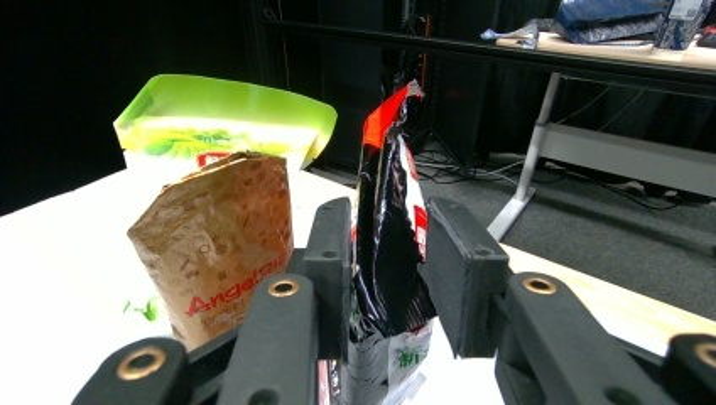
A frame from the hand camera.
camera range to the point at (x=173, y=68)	1.228 m.
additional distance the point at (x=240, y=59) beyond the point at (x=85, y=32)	0.429 m.
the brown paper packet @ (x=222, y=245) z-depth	0.196 m.
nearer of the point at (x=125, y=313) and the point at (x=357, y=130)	The point at (x=125, y=313).
